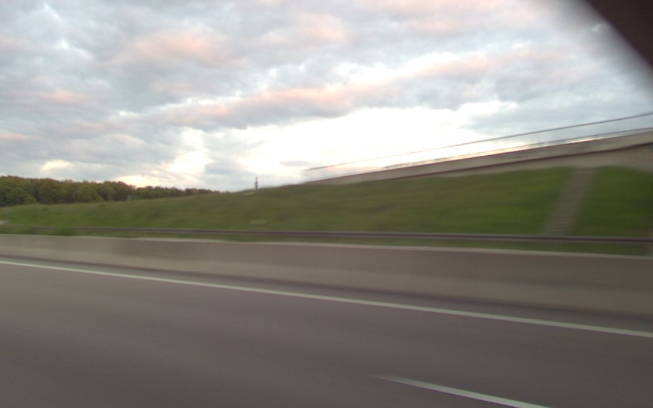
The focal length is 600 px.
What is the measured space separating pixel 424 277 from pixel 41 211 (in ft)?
238

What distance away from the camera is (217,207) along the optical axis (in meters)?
52.0

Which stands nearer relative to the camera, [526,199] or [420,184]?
[526,199]

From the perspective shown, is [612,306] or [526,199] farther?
[526,199]

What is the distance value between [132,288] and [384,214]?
94.2 feet

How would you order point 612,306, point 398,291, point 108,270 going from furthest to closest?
point 108,270 → point 398,291 → point 612,306

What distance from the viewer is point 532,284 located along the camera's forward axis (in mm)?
9599

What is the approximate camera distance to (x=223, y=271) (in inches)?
553

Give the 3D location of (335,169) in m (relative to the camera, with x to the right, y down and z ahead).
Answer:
(0.66, -2.67, 47.96)

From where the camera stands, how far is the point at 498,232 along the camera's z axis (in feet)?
108

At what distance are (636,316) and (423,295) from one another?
3.32m

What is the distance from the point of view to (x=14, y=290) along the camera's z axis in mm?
12139

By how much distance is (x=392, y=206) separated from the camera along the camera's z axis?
40.4 meters

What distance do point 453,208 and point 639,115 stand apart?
37.4ft

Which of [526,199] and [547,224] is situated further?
[526,199]

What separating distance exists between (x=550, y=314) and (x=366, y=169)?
3754 cm

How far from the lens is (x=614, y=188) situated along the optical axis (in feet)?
107

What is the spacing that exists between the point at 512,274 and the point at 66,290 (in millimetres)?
8633

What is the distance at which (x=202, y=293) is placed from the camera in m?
11.6

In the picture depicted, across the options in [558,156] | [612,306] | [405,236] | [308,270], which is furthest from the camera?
[558,156]

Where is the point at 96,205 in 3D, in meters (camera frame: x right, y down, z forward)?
(-26.79, 0.14, 68.30)

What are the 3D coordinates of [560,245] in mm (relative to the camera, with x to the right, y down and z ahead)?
(11436, 1965, 29957)

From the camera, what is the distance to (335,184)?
47729 mm
